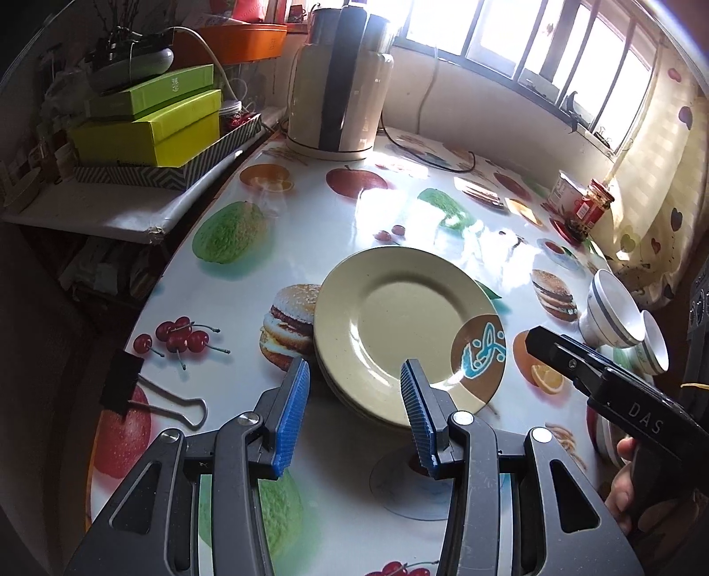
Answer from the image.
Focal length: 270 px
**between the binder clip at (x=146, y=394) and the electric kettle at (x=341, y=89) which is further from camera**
The electric kettle.

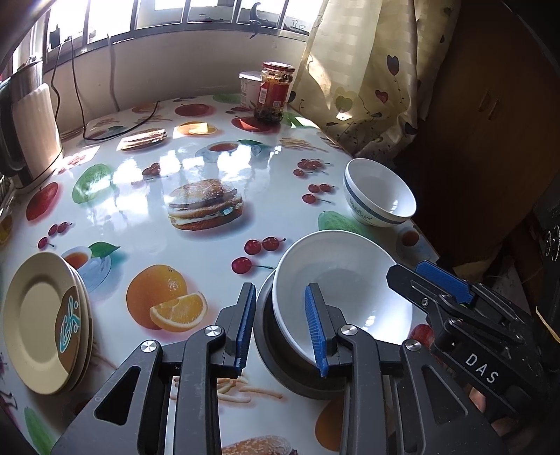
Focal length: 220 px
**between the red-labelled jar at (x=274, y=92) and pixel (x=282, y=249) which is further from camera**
The red-labelled jar at (x=274, y=92).

